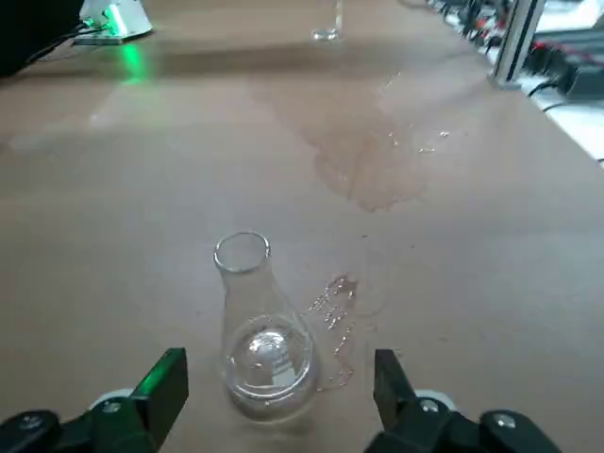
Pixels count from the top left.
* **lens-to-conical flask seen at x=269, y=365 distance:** 12.8 inches.
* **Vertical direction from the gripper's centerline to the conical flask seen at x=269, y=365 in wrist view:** Down.
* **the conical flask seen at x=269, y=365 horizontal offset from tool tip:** Left 0.9 inches.
